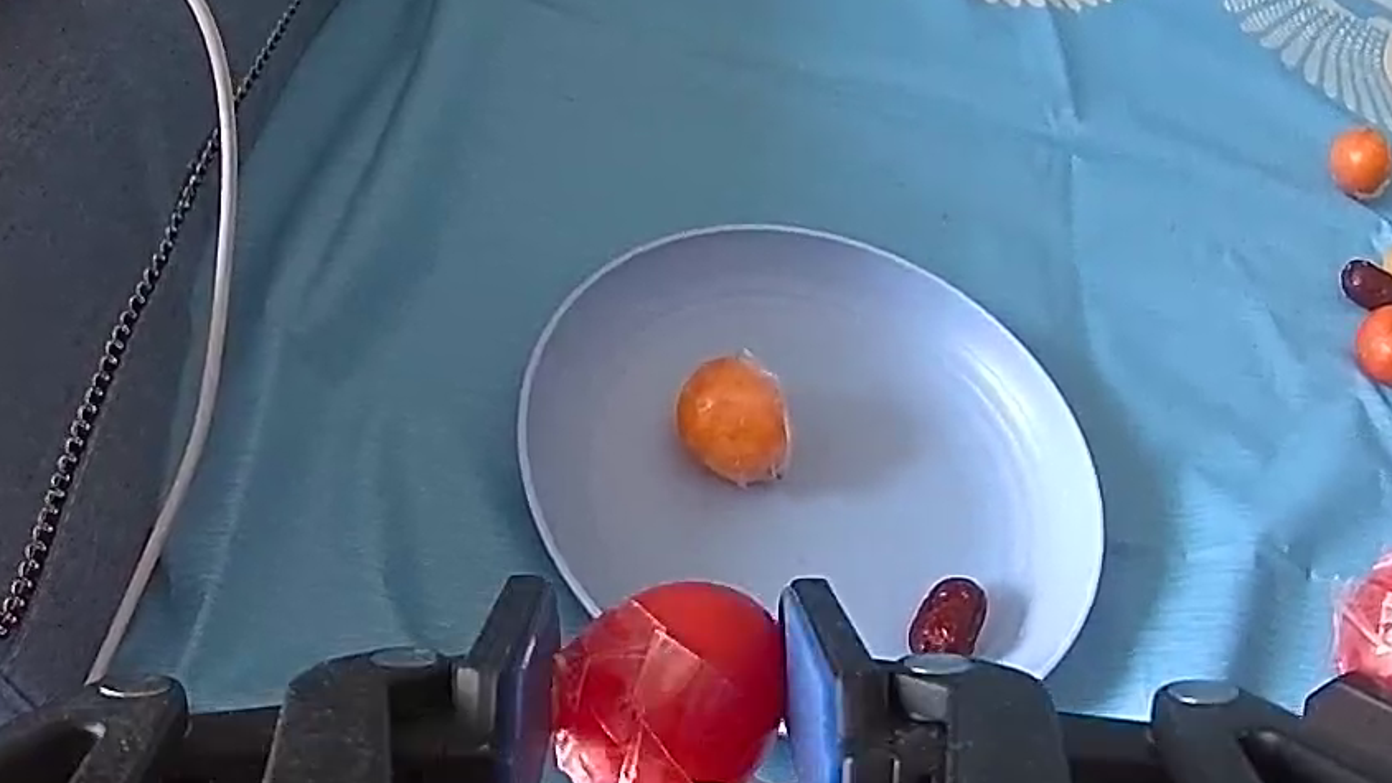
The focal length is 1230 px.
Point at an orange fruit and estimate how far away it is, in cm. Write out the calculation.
Location: (733, 417)
Edges: (719, 358), (744, 486)
Apparent size = √((744 - 719)² + (486 - 358)²) = 130 px
True size ≈ 4.1 cm
Depth = focal length × true size / apparent size = 1230 × 4.1 / 130 = 38.8 cm
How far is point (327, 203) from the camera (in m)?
0.429
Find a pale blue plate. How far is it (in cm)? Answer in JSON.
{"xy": [977, 414], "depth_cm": 43.5}
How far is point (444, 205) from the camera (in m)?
0.446
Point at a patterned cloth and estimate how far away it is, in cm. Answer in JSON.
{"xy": [795, 68], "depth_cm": 55.7}
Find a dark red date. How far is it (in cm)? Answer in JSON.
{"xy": [947, 615], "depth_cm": 36.5}
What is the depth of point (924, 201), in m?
0.521
